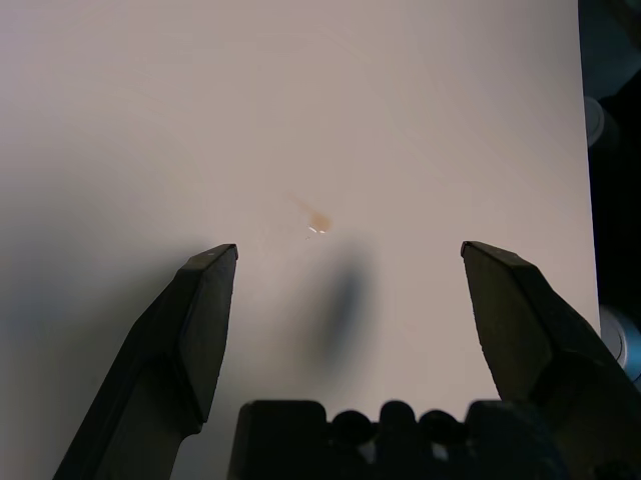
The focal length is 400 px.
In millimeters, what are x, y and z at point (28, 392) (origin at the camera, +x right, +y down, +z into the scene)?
(-85, 44, 115)

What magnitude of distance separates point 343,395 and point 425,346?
0.141 feet

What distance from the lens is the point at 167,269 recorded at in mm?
139

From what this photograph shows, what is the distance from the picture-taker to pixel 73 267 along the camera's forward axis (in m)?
0.13

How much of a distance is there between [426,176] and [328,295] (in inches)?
3.16

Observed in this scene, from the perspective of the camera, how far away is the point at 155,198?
14.4 cm

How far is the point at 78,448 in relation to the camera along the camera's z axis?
0.200 feet

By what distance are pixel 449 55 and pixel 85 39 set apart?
179mm

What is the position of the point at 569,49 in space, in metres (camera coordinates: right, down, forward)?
(0.168, -0.130, 0.265)

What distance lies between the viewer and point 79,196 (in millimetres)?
135

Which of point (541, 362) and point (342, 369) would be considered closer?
point (541, 362)

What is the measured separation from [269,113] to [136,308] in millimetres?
96

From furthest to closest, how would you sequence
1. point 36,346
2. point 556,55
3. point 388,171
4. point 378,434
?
point 556,55 → point 388,171 → point 36,346 → point 378,434

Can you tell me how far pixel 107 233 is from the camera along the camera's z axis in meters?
0.14

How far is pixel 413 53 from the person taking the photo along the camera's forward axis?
21.1 cm

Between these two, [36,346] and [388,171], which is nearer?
[36,346]

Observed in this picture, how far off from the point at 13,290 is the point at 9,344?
16 mm

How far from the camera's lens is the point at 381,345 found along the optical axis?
161mm

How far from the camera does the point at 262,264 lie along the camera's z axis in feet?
0.50

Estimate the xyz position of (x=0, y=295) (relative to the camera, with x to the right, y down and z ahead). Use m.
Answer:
(-0.097, 0.016, 0.119)

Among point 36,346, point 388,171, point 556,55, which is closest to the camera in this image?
point 36,346

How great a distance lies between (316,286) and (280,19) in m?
0.13

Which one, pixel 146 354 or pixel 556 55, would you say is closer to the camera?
pixel 146 354
